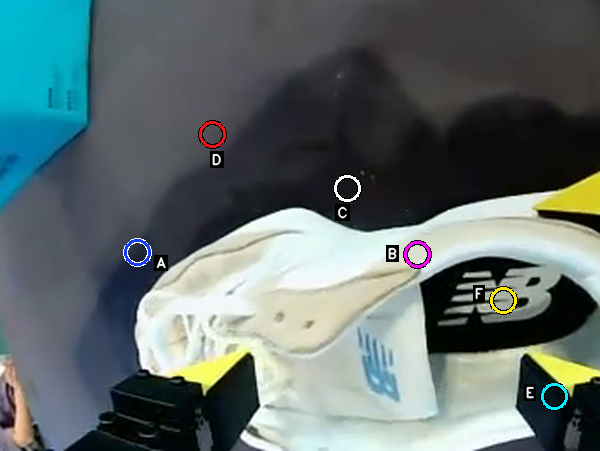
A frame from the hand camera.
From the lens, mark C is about 20.6 cm away.
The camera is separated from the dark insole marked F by 14.6 cm.
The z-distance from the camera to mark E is 6.7 cm.
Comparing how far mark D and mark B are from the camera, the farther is mark D.
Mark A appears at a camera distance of 29.0 cm.
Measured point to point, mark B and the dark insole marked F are 6.8 cm apart.
